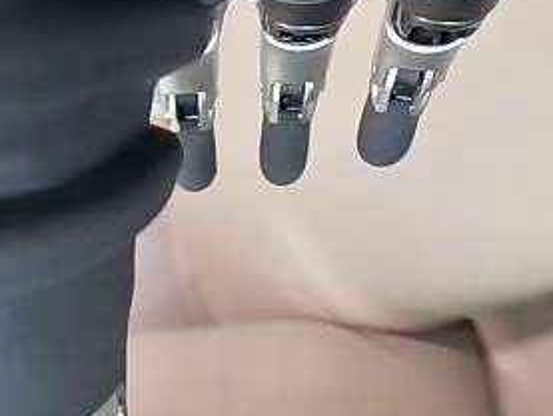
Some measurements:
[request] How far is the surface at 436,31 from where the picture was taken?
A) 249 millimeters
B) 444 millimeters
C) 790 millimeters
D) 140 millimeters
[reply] D)
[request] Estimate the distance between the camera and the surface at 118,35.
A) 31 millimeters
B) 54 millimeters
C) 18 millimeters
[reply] B)
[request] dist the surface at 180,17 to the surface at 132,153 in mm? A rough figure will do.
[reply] 14 millimeters
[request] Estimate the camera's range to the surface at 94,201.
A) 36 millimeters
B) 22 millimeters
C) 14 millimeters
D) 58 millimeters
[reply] D)
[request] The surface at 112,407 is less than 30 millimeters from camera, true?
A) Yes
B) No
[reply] B)
